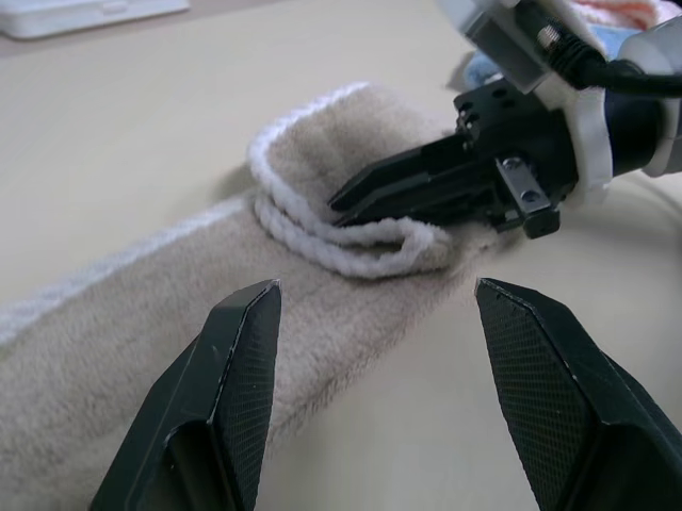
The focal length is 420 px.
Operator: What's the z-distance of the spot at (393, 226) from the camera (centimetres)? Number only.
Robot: 17.7
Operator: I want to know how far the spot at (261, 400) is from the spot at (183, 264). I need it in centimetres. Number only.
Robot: 11.0
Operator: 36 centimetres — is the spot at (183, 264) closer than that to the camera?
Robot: Yep.
